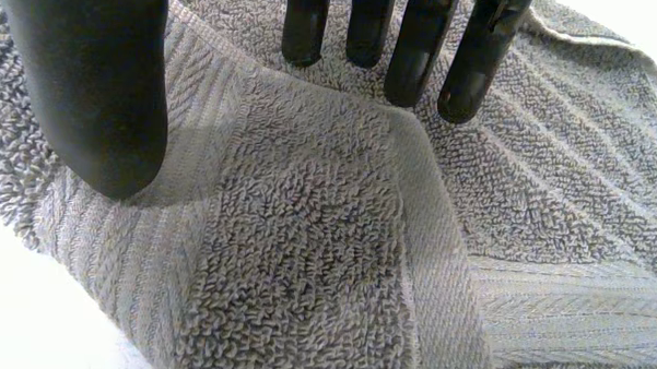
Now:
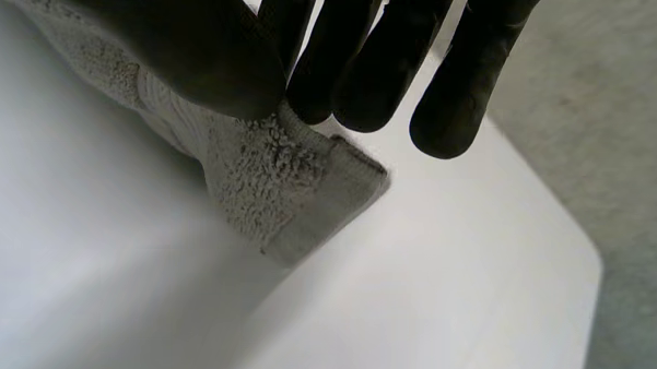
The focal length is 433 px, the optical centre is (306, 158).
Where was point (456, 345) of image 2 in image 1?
out of view
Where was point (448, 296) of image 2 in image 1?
out of view
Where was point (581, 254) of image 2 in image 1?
out of view
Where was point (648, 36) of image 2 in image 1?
out of view
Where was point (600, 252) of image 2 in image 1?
out of view
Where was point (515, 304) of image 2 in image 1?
out of view
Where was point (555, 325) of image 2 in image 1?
out of view
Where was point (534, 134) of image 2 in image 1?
out of view
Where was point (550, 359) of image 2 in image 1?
out of view
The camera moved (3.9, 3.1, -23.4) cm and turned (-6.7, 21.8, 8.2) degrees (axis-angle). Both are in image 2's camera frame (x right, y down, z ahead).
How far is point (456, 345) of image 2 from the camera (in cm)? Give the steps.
Match in image 1: out of view, so can't triangulate
Estimated depth ≈ 39.0 cm
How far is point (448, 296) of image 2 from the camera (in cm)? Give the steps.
Match in image 1: out of view, so can't triangulate
Estimated depth ≈ 41.7 cm
